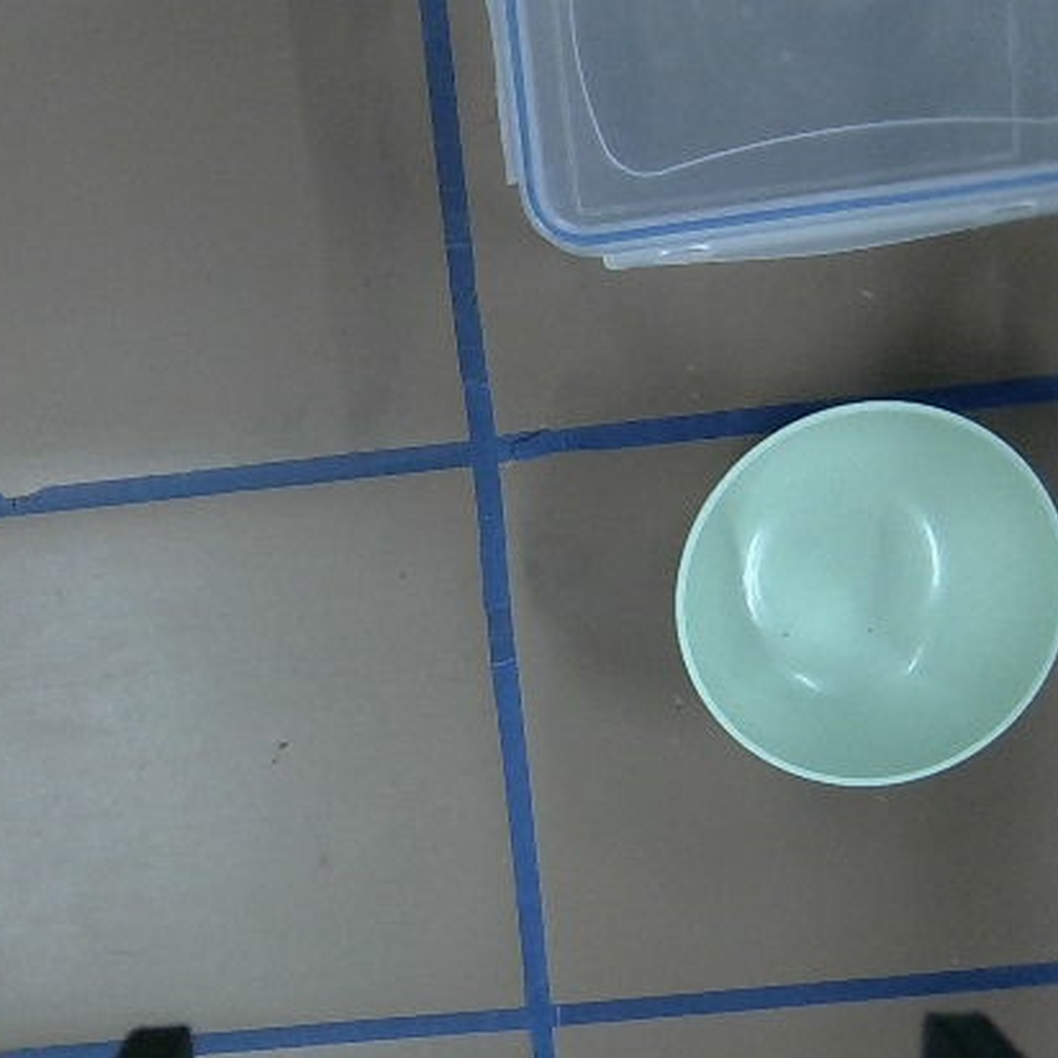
How far off is the green bowl from whoever took this picture?
A) 463 mm
B) 255 mm
Answer:
A) 463 mm
How wide is the green bowl from the gripper's point of view?
A) 135 mm
B) 78 mm
Answer:
A) 135 mm
